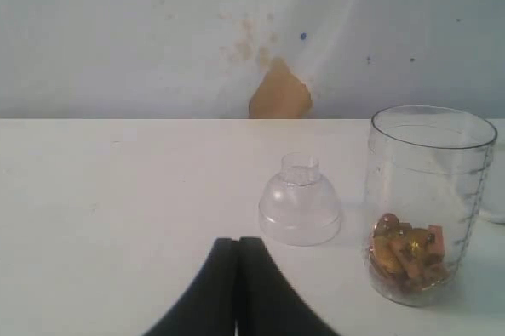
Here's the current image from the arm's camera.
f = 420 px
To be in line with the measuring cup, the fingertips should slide 11.5cm right.
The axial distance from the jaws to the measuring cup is 12.2cm.
